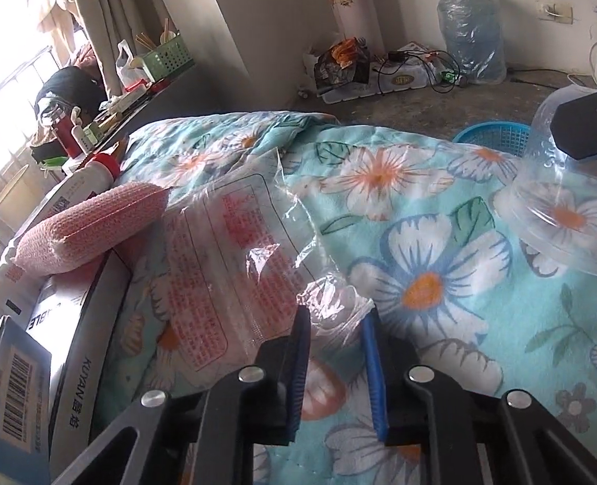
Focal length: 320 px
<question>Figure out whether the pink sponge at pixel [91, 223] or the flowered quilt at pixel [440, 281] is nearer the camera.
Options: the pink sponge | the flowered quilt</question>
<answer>the flowered quilt</answer>
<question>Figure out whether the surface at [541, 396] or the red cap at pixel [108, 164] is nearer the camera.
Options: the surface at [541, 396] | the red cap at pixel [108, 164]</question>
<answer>the surface at [541, 396]</answer>
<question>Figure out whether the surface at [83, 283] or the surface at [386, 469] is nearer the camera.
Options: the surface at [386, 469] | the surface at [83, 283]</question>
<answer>the surface at [386, 469]</answer>
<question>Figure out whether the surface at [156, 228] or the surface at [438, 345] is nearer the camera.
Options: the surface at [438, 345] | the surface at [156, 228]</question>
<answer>the surface at [438, 345]</answer>
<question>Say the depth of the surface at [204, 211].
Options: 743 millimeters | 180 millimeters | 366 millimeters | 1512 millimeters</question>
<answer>180 millimeters</answer>
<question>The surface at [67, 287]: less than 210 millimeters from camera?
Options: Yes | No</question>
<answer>Yes</answer>
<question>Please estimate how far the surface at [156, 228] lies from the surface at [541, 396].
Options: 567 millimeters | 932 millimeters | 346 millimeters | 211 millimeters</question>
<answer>211 millimeters</answer>
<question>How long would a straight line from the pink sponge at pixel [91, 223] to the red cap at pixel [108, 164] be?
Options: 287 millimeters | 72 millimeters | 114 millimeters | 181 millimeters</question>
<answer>181 millimeters</answer>
